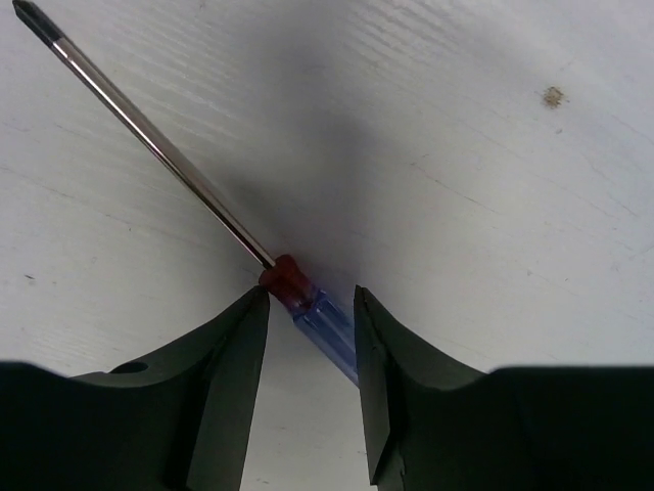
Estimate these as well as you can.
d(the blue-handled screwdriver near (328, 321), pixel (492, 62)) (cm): 10.0
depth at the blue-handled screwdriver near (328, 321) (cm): 15.2
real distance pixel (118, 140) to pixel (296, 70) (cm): 5.7
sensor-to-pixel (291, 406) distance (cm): 19.0
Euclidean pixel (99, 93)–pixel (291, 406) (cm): 14.9
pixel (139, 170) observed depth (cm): 12.4
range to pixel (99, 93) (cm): 11.1
